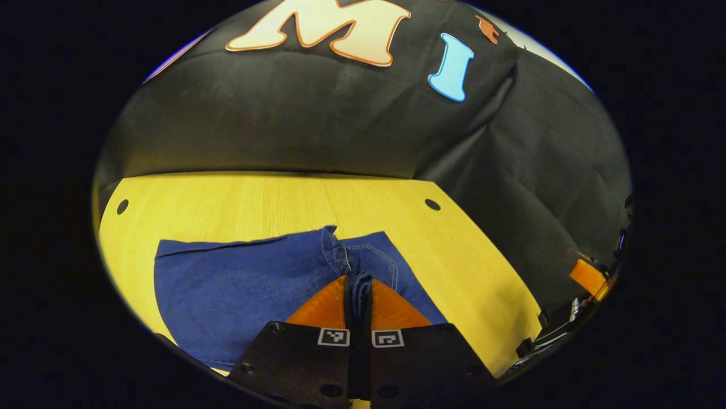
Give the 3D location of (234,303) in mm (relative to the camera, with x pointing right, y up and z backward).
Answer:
(-138, -117, -132)

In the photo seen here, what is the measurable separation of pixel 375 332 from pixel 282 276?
0.16 meters

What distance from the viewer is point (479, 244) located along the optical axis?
1.381 feet

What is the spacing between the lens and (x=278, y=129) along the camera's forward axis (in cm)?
31.4

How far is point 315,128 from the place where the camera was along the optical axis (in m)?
0.35

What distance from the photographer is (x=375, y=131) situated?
40.4cm

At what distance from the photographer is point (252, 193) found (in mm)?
326

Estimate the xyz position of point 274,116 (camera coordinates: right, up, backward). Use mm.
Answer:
(-174, 206, -288)

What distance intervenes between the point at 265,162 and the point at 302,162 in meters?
0.09

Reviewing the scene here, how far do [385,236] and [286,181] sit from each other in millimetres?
265

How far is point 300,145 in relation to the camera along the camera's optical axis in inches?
14.40

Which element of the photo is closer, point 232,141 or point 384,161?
point 232,141

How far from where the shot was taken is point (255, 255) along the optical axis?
19.8 cm

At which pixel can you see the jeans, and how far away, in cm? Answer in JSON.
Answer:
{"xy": [249, 289], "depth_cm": 15.5}

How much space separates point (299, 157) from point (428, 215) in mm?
363

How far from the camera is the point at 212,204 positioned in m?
0.26

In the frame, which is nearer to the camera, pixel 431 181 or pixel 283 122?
pixel 283 122

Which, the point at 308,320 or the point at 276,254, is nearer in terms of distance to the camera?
the point at 308,320
